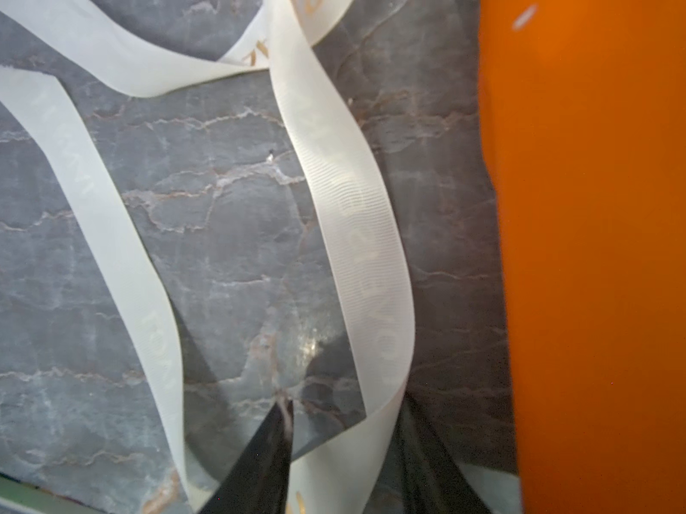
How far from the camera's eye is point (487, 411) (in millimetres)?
92

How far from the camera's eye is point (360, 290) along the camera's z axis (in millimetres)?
100

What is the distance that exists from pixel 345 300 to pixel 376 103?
63 mm

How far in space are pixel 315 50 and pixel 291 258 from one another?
68 mm

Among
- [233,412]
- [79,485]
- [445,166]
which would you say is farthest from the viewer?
[79,485]

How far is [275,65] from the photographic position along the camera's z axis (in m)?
0.10

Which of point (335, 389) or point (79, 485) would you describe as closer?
point (335, 389)

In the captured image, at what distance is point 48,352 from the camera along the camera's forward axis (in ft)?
0.45

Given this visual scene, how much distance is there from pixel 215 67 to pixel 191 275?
76 mm

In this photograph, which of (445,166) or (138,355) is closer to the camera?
(445,166)

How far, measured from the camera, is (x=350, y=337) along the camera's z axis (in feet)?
0.33

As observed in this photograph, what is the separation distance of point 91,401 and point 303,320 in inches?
4.31

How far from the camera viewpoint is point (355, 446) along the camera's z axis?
102 mm

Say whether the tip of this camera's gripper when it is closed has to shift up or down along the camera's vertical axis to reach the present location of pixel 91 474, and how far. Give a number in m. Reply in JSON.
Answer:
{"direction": "down", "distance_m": 0.045}

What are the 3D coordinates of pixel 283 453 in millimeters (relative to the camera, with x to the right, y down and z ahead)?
(-17, 51, 82)

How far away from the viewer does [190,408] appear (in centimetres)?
12.0

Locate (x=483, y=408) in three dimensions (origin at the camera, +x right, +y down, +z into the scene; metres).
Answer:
(0.045, 0.045, 0.093)

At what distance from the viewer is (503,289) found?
89 millimetres

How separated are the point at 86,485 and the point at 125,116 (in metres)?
0.16

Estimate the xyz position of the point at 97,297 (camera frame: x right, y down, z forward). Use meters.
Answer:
(-0.108, 0.017, 0.129)

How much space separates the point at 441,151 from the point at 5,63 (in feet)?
0.67

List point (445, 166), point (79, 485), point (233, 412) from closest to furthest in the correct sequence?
point (445, 166), point (233, 412), point (79, 485)

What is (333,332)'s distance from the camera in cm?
10.3

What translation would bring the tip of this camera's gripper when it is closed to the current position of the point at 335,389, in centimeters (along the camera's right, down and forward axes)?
(-0.2, -0.4, 0.8)

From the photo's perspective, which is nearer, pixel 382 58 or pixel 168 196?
pixel 382 58

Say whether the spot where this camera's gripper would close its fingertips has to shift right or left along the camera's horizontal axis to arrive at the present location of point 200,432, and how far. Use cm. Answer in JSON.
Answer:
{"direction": "left", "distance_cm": 5.7}

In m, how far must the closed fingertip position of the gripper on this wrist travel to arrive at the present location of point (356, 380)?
0.01
